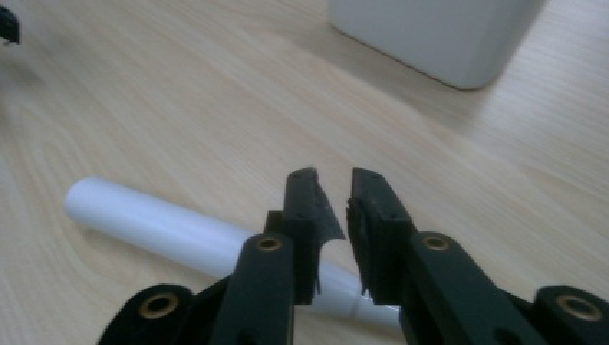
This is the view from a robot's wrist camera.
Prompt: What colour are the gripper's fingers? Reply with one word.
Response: Black

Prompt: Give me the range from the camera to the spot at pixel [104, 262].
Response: Looks like 16.0 centimeters.

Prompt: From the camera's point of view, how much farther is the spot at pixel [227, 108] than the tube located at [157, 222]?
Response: Roughly 7.0 centimeters farther from the camera.

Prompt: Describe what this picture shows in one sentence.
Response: A dark two-fingered gripper is held over a light wood-grain surface, with a white cylindrical object lying beneath it and part of a pale container at the top of the view.

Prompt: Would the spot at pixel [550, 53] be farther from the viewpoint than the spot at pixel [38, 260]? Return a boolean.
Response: true

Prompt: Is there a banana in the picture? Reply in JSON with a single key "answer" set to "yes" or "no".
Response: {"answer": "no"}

